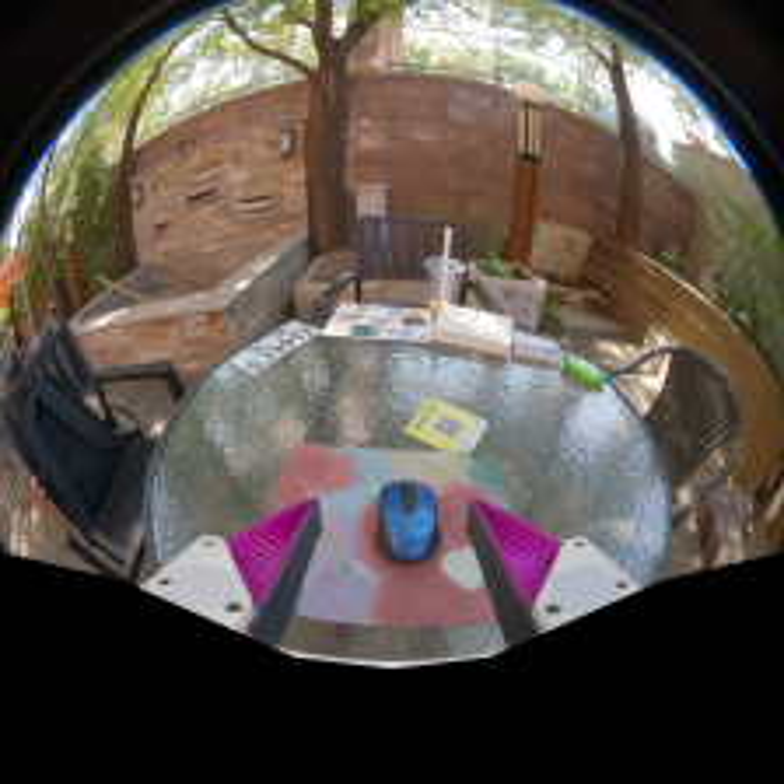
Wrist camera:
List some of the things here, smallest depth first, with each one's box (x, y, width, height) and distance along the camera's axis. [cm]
- colorful mouse pad: [270, 444, 238, 182]; 23.8 cm
- blue computer mouse: [374, 480, 67, 84]; 25.0 cm
- yellow QR code card: [406, 399, 80, 53]; 39.9 cm
- green plastic object: [564, 354, 42, 34]; 49.8 cm
- sticker sheet: [231, 322, 87, 52]; 51.4 cm
- white book: [514, 329, 50, 39]; 53.5 cm
- white book: [469, 312, 45, 45]; 55.9 cm
- white book: [430, 304, 46, 42]; 56.1 cm
- sticker sheet: [322, 301, 108, 42]; 63.0 cm
- black outdoor chair: [312, 217, 188, 95]; 116.8 cm
- stone planter: [70, 234, 242, 140]; 150.9 cm
- stone planter: [466, 262, 80, 67]; 166.9 cm

